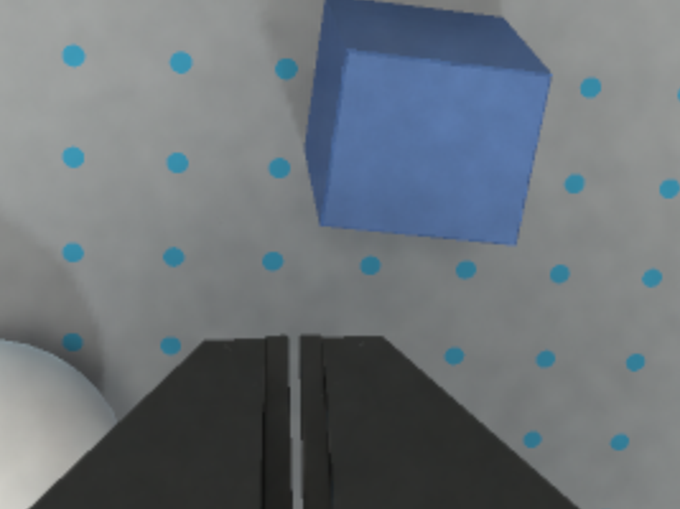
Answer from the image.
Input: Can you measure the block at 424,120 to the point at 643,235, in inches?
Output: 2.8 in
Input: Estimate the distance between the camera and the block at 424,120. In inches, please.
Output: 8.0 in
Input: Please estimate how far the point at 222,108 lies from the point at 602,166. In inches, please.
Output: 2.8 in
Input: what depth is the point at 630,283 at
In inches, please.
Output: 10.3 in
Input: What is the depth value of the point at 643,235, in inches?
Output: 10.1 in
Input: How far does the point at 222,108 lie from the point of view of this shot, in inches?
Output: 9.5 in
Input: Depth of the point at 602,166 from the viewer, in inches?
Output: 9.9 in
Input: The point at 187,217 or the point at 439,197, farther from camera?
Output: The point at 187,217
